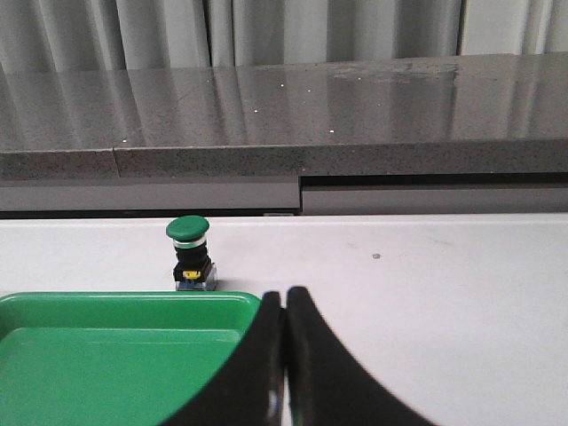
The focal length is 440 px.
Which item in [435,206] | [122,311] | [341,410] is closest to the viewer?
[341,410]

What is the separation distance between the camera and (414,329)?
1.211 ft

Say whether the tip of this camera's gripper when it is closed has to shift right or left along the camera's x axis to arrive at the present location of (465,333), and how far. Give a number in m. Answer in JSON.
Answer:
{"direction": "right", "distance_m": 0.149}

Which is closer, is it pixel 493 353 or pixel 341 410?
pixel 341 410

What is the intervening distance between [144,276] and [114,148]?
174 millimetres

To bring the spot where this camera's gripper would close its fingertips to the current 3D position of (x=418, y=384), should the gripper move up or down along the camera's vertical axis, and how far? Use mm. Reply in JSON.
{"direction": "down", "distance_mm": 100}

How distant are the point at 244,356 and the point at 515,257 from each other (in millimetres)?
449

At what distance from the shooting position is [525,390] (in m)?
0.31

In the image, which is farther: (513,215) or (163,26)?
(163,26)

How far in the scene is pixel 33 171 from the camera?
551 millimetres

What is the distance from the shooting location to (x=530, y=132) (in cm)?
50.8

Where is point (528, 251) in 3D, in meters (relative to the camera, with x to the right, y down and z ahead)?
(0.259, 0.051, 0.463)

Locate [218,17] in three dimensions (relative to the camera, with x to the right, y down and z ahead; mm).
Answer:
(-139, -413, 980)

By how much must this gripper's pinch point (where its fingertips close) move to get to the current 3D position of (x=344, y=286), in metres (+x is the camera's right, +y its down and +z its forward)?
(0.059, 0.049, 0.309)

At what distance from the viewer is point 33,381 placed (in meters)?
0.34

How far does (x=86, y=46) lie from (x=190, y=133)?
61.4 cm

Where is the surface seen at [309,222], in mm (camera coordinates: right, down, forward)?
(35, 24, 543)

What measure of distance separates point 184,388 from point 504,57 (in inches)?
37.95

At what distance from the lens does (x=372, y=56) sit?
1008mm

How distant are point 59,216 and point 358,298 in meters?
0.42

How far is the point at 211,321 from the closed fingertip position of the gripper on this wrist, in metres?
0.28

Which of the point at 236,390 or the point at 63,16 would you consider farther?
the point at 63,16

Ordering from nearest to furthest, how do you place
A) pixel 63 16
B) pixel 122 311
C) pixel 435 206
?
1. pixel 122 311
2. pixel 435 206
3. pixel 63 16

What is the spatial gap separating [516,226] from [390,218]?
139mm

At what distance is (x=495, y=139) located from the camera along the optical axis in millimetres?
493

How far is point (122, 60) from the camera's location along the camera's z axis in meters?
1.02

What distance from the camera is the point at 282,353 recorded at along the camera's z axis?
0.08 meters
